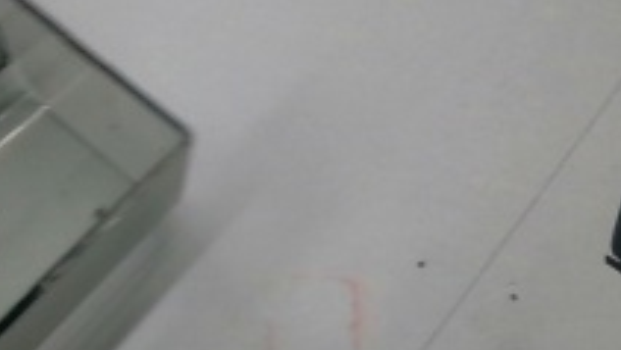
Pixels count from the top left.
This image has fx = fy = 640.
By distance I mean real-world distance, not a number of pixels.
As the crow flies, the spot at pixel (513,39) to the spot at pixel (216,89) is 9.9 cm.
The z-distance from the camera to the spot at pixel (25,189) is 15.7 cm.
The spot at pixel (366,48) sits 19.9 cm from the camera.
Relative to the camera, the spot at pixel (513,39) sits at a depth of 21.3 cm.
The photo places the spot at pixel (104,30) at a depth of 18.2 cm.
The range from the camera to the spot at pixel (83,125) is 16.6 cm.
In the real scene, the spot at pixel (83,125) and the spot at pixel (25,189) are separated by 2.3 cm, point to point.
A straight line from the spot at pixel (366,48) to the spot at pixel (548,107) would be 5.9 cm long.
